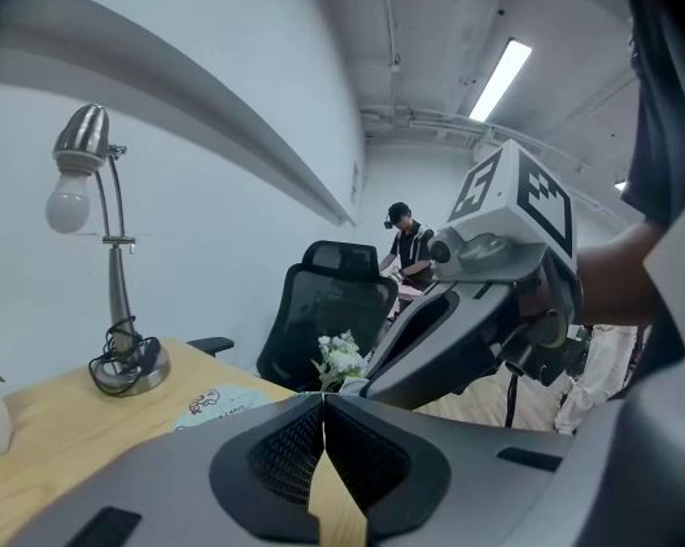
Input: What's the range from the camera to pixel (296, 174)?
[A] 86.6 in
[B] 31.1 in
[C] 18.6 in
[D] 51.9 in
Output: [D]
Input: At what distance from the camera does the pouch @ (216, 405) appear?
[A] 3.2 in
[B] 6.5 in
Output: [B]
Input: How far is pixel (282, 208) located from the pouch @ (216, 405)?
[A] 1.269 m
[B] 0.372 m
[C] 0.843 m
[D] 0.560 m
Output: [A]
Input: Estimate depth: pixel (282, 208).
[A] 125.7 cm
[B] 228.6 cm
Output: [A]
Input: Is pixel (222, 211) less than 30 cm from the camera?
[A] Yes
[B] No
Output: [B]
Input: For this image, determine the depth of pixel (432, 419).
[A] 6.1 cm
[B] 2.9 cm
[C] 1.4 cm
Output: [A]
